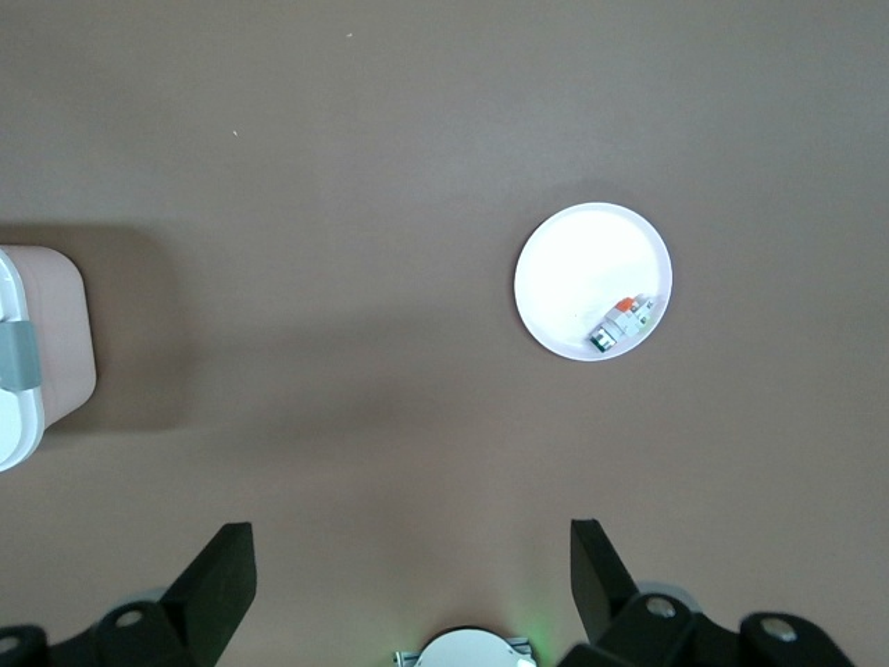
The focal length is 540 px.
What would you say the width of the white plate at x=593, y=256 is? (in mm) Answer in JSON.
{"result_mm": 183}
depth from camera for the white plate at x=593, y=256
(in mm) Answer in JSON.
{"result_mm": 634}
